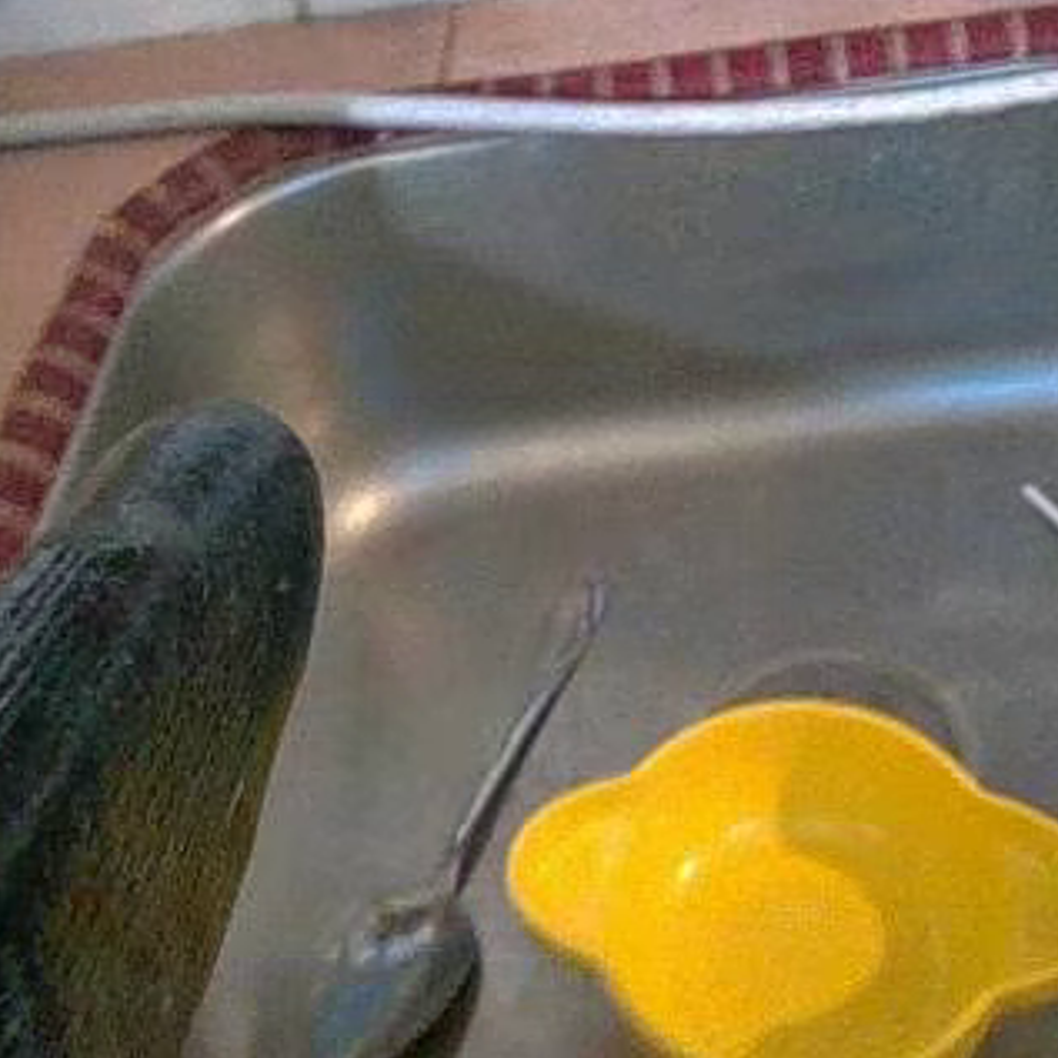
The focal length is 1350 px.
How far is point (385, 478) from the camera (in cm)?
49.1
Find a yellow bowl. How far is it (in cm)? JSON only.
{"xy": [806, 912], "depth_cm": 36.7}
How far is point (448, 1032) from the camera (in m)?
0.377
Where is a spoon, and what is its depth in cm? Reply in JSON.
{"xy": [442, 886], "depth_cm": 40.5}
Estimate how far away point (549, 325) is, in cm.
48.6
